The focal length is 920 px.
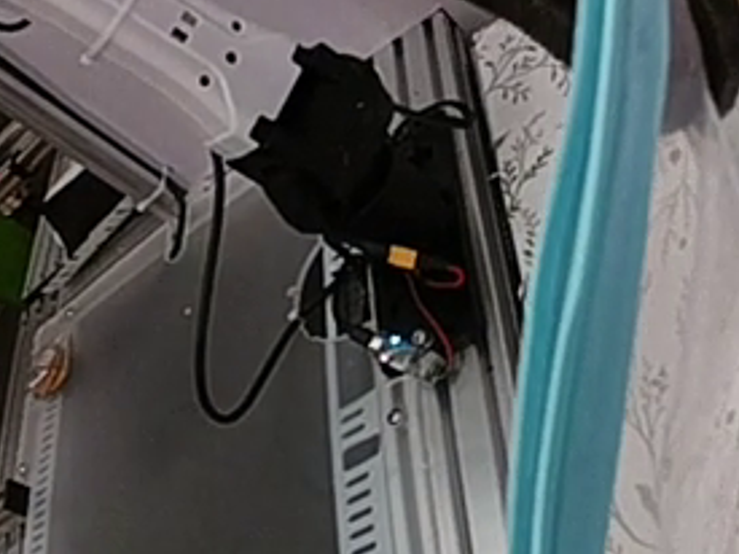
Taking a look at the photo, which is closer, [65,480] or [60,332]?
[65,480]

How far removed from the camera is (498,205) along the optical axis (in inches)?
22.16

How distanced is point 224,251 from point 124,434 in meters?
0.167

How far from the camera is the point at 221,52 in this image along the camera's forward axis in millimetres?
456

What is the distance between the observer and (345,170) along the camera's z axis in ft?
1.598

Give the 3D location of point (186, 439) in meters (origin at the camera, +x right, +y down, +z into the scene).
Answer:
(-0.135, 0.116, 0.657)

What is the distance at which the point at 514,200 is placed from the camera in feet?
1.802

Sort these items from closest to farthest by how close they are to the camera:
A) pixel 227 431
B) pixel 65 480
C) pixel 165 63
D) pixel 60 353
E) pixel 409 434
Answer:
1. pixel 165 63
2. pixel 409 434
3. pixel 227 431
4. pixel 65 480
5. pixel 60 353

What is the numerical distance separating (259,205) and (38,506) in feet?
1.080

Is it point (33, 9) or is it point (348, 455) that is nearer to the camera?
point (33, 9)

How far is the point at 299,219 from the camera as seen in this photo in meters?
0.519

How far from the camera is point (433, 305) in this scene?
53.1cm

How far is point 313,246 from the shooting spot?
663 millimetres

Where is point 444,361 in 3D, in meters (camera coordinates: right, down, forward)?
(0.042, 0.047, 0.512)

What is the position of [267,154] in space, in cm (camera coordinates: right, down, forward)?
(-5.3, -6.3, 47.3)

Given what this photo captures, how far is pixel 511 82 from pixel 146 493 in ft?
1.297

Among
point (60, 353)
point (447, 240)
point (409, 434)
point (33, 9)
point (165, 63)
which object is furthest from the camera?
point (60, 353)

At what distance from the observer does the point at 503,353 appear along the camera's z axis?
494 mm

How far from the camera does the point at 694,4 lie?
0.284 feet

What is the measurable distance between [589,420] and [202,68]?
405mm

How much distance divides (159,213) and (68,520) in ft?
0.936

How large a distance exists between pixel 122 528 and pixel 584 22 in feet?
2.135
